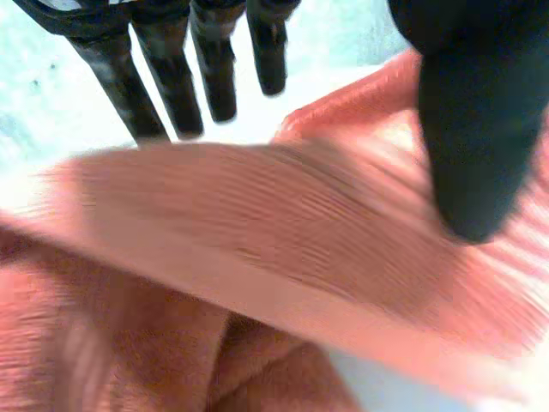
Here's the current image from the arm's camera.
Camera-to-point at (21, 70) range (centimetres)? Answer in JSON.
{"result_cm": 52.5}
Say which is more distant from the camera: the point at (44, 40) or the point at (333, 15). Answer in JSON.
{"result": "point at (333, 15)"}
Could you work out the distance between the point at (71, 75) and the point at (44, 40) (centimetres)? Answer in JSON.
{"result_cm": 5.9}
